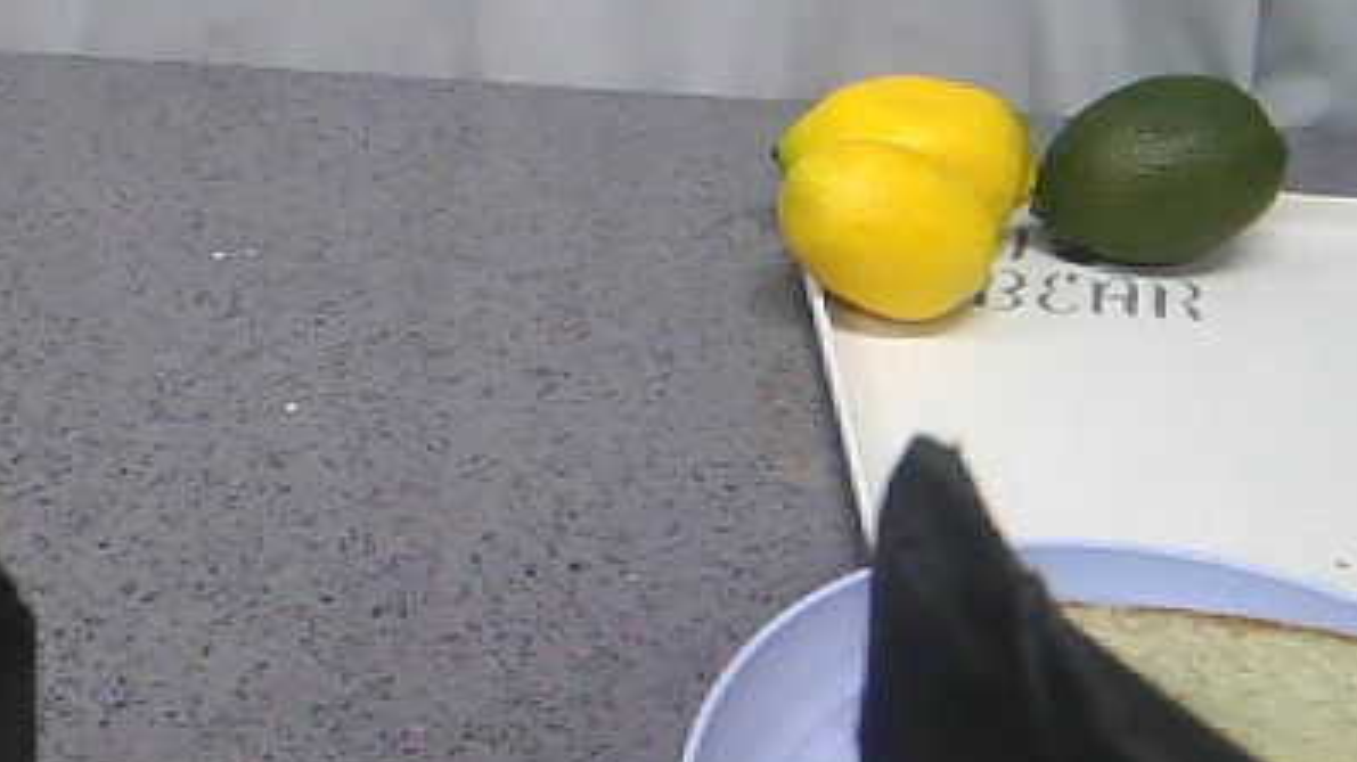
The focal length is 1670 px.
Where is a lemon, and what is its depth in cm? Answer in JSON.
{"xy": [887, 227], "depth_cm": 54.4}
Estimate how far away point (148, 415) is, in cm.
51.3
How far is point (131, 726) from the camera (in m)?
0.397
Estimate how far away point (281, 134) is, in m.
0.701
